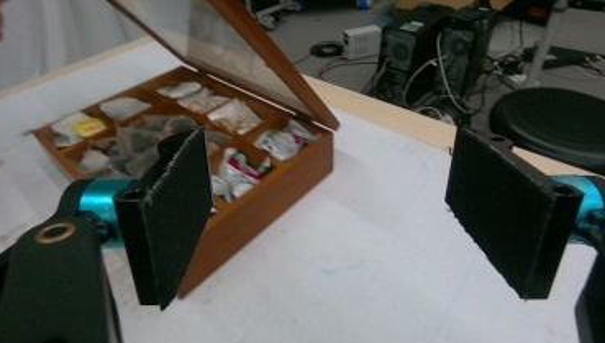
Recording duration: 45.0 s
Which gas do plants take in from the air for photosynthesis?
Plants take in carbon dioxide for photosynthesis.

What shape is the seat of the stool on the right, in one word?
Round

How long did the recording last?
45.0 s

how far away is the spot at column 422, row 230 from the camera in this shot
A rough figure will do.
319 millimetres

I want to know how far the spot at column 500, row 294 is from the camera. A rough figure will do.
270 millimetres

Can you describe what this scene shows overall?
An open wooden box with compartments holding small packets sits on a white table, seen between two black gripper fingers. Behind the table, computer equipment and tangled cables lie on the floor near a round black stool.

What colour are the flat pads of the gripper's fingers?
Black

